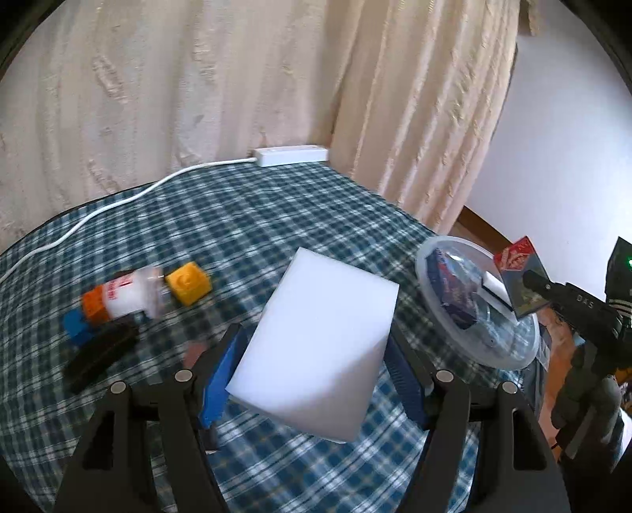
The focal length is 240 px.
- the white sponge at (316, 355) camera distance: 9.5 cm
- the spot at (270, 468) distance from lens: 12.4 cm
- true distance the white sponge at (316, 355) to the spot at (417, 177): 85.0 cm
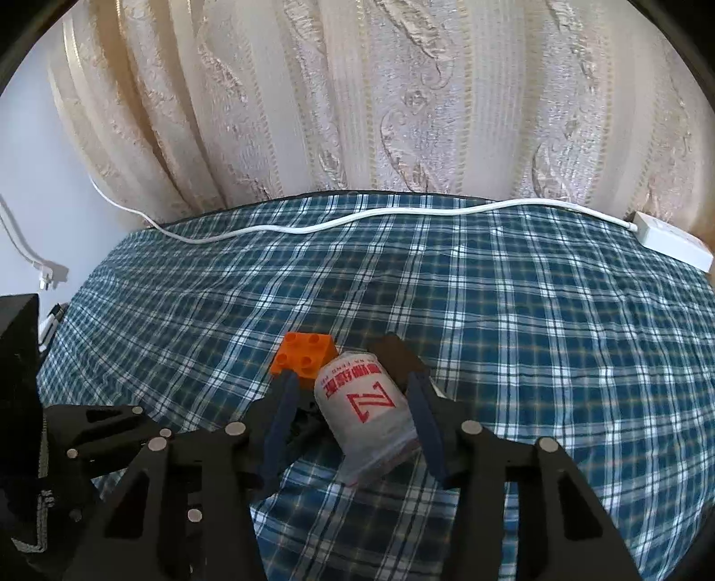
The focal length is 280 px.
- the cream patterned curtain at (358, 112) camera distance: 24.6 cm
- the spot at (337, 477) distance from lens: 12.0 cm
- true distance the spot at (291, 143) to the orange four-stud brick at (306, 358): 27.0 cm
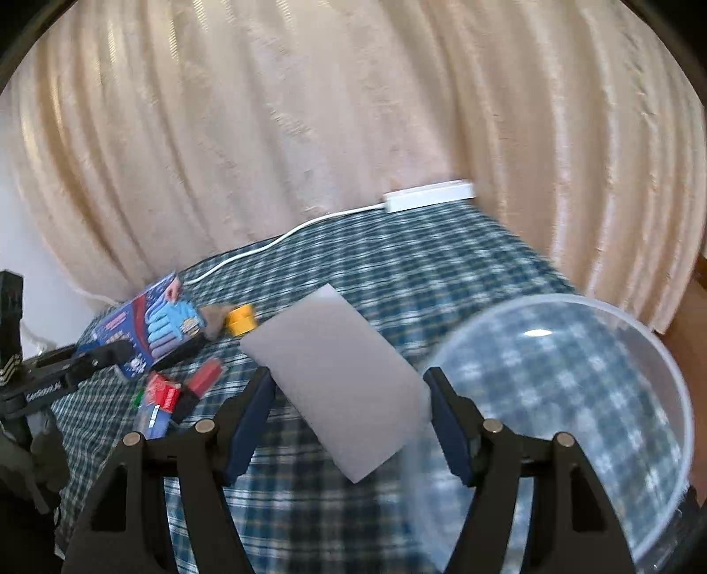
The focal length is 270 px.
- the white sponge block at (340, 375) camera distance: 10.7 cm
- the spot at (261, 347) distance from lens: 12.0 cm
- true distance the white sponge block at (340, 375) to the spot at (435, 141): 49.5 cm
